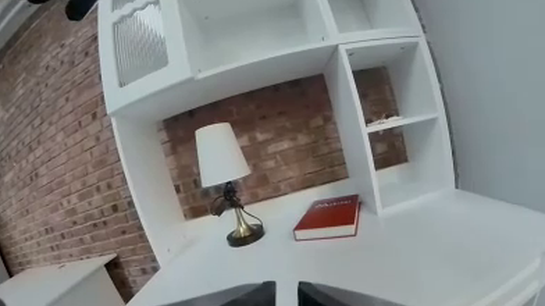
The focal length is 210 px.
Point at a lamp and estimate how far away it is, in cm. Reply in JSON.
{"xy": [218, 155], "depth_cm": 59.1}
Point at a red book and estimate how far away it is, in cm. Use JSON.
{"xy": [328, 217], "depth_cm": 60.3}
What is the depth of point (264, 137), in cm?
85.6
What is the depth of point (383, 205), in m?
0.620
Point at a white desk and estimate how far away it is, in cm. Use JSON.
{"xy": [451, 242], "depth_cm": 36.4}
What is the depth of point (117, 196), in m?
0.871
